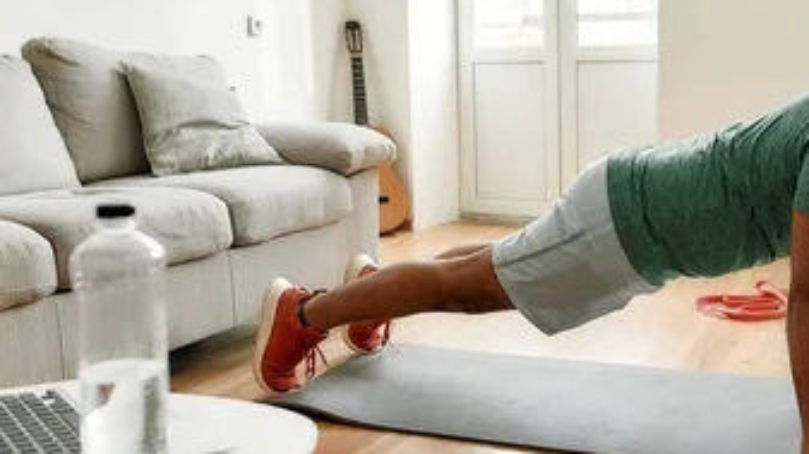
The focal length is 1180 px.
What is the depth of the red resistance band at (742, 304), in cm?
346.5
